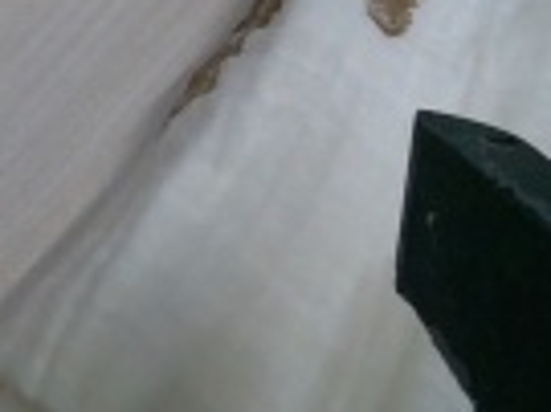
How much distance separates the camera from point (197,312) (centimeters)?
The depth is 15.3cm.
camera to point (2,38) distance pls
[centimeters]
Close to 17.1cm.
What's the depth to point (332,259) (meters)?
0.166m or so.
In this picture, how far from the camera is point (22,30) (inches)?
It's 6.8in away.
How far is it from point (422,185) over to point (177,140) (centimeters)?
About 7.4cm.
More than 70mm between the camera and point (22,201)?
Yes
